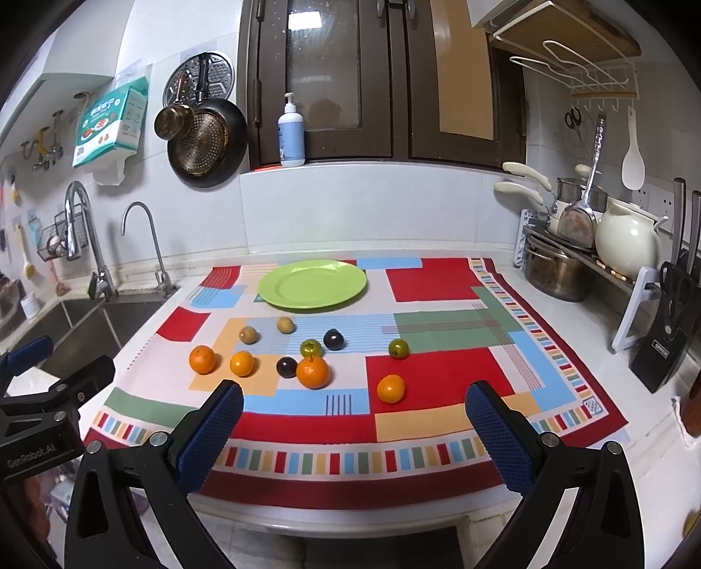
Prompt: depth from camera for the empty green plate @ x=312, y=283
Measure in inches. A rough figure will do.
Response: The camera is 22 inches from the empty green plate @ x=312, y=283.

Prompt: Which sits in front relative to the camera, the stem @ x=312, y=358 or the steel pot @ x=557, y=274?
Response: That would be the stem.

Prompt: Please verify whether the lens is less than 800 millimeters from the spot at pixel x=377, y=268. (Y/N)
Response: Y

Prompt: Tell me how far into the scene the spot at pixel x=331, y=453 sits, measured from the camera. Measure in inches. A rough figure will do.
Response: The spot at pixel x=331, y=453 sits about 9 inches away.

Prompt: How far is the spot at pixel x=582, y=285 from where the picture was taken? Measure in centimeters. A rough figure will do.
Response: Looks like 45 centimeters.

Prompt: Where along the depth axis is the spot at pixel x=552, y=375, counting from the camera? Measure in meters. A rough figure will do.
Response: Somewhere near 0.30 meters.

